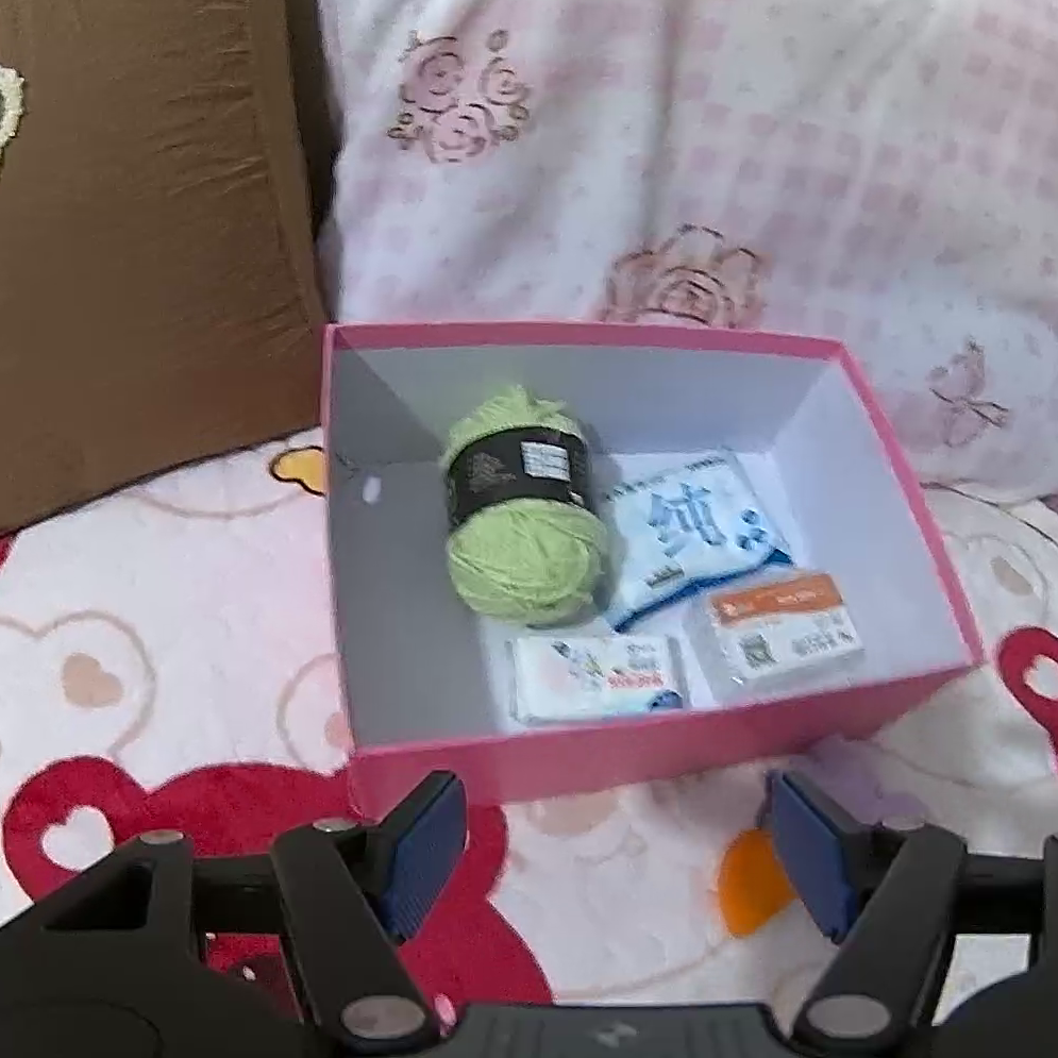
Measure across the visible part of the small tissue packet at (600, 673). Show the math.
Physical span ≈ 8.1 cm
Opposite edges: (513, 681), (674, 668)
Span in pixels = √((674 - 513)² + (681 - 668)²) = 162 px
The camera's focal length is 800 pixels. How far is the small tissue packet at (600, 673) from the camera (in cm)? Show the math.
Distance = focal length · physical span / span in pixels = 800 · 8.1 / 162 = 40.0 cm
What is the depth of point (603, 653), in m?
0.392
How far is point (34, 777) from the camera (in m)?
0.300
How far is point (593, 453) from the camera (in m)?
0.470
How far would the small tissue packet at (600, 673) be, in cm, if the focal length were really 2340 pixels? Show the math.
Distance = focal length · physical span / span in pixels = 2340 · 8.1 / 162 = 117.0 cm
